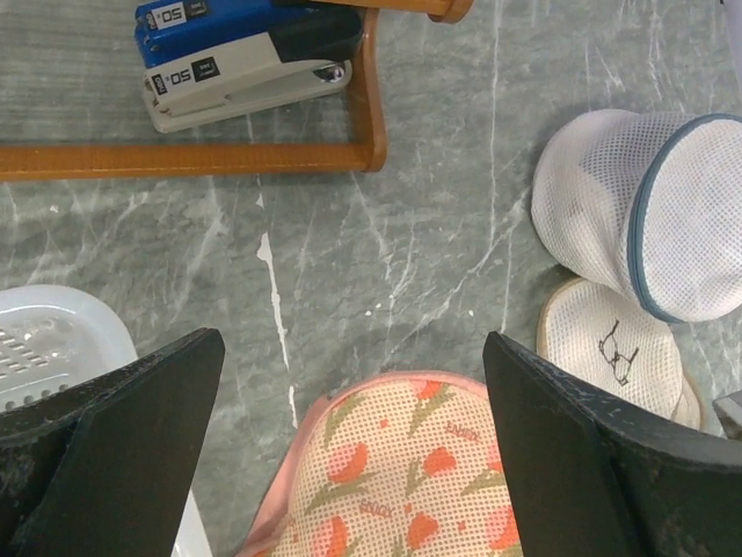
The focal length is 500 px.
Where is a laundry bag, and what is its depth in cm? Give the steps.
Position in the image: (657, 185)
Edges: (652, 314), (660, 113)
Apparent size = sqrt((660 - 652)**2 + (314 - 113)**2) = 201 px
Physical size ~ 15.4 cm
Distance from the camera = focal length * physical size / apparent size = 500 * 15.4 / 201 = 38.3 cm
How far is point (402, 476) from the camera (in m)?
0.332
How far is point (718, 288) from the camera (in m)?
0.406
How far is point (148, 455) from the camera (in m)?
0.101
